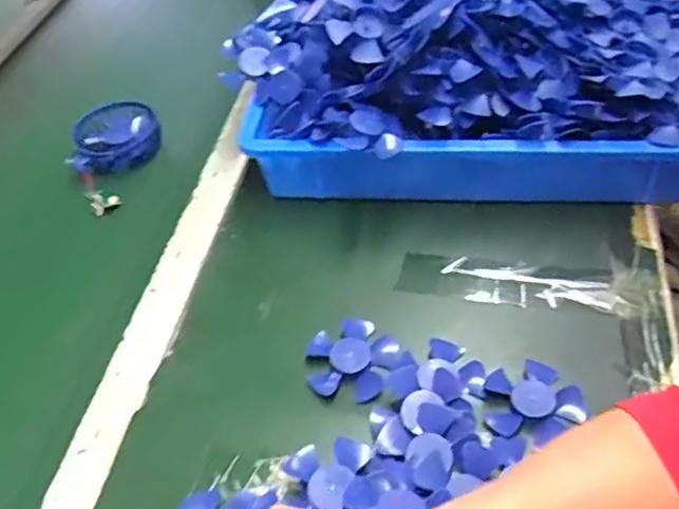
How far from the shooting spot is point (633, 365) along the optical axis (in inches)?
19.00

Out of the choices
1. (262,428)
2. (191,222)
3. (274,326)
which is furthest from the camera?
(191,222)

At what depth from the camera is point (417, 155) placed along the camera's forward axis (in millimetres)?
549

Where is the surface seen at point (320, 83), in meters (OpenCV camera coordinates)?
(-0.017, -0.154, 0.584)

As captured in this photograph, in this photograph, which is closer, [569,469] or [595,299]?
[569,469]

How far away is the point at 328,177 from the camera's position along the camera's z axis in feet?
1.931

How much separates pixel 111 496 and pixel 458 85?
0.408m

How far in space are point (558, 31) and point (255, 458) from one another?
0.429 metres

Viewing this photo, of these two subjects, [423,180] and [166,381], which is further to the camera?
[423,180]

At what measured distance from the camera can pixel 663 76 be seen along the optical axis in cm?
52.6

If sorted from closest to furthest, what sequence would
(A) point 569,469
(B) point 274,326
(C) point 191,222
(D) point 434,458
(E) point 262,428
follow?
(A) point 569,469 < (D) point 434,458 < (E) point 262,428 < (B) point 274,326 < (C) point 191,222

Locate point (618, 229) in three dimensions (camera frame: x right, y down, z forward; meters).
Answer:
(0.248, -0.022, 0.564)

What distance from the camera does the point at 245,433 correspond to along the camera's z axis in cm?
48.1

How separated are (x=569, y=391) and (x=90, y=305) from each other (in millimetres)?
418

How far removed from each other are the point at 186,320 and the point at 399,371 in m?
0.187

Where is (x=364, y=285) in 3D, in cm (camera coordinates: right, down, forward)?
(2.2, 2.7, 55.8)

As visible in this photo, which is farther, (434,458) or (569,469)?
(434,458)

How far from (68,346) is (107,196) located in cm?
15.1

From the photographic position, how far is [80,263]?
62.0 centimetres

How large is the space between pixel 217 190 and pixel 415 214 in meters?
0.196

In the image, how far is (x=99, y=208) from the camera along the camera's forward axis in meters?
0.642

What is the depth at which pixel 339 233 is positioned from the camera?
59.0 cm

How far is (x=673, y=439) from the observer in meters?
0.335
